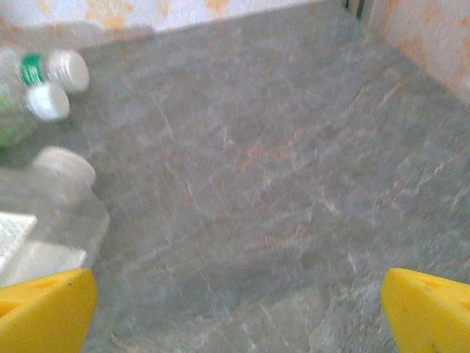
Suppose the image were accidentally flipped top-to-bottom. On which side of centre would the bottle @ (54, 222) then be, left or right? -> Left
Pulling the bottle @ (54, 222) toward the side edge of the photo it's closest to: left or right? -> Left
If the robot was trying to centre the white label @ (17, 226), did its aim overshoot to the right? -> Yes
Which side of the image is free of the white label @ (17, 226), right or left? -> Right
